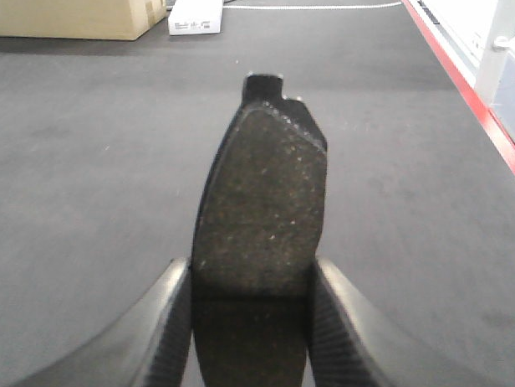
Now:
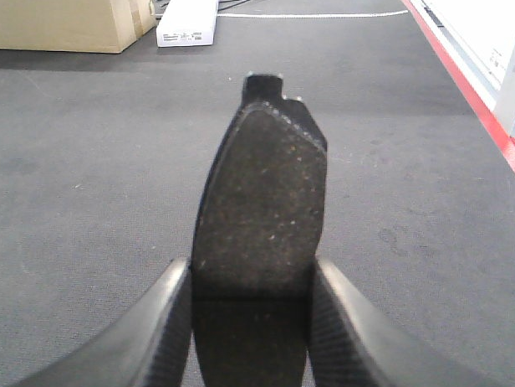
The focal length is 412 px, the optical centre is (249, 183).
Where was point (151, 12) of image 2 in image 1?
[163, 4]
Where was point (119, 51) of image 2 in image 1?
[135, 38]
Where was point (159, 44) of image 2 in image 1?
[171, 32]
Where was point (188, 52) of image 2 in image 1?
[198, 39]
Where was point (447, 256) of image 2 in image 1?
[424, 197]
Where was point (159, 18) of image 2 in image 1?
[169, 9]
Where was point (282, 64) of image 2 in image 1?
[285, 49]
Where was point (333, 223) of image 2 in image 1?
[328, 173]
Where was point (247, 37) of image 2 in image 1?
[252, 26]
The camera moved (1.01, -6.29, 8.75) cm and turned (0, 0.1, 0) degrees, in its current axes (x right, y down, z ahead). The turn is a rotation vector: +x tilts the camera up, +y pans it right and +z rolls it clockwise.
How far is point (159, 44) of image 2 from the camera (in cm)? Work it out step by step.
Match in image 1: (171, 32)
Lens distortion: small
Without the rotation = (171, 32) rotated by (0, -0.1, 0) degrees = (170, 32)
Disparity in y = 32 − 44 = -12 px
Pixels from centre = 32 − 183 = -151 px
Depth = (focal length × move down − pixels from centre × move ahead) ÷ disparity = (412 × (-6.29) − (-151) × 8.75) ÷ (-12) = (-2591.48 − (-1321.25)) ÷ (-12) = -1270.23 ÷ (-12) = 105.9 cm
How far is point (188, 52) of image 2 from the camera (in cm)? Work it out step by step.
Match in image 1: (198, 39)
Lens distortion: small
Without the rotation = (198, 39) rotated by (0, -0.1, 0) degrees = (197, 39)
Disparity in y = 39 − 52 = -13 px
Pixels from centre = 39 − 183 = -144 px
Depth = (focal length × move down − pixels from centre × move ahead) ÷ disparity = (412 × (-6.29) − (-144) × 8.75) ÷ (-13) = (-2591.48 − (-1260)) ÷ (-13) = -1331.48 ÷ (-13) = 102.4 cm
